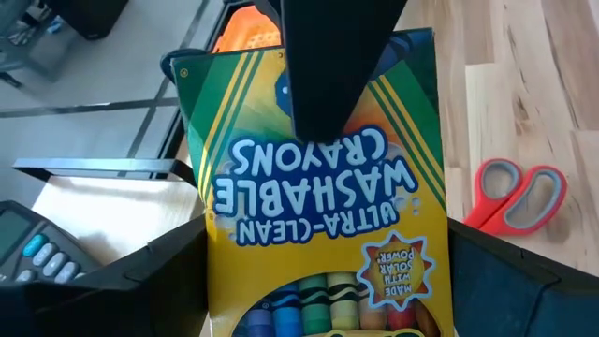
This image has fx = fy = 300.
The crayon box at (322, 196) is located 3.2cm from the end effector's fingertips.
